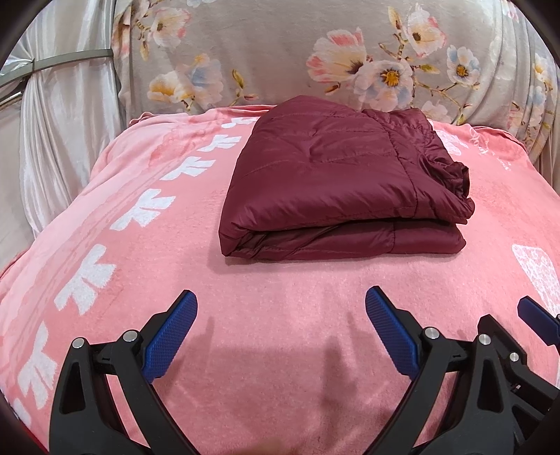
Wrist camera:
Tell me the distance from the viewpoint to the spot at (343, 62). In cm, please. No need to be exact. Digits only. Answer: 46
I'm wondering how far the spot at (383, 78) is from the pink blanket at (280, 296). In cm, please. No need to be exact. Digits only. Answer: 68
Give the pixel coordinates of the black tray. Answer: black tray not visible
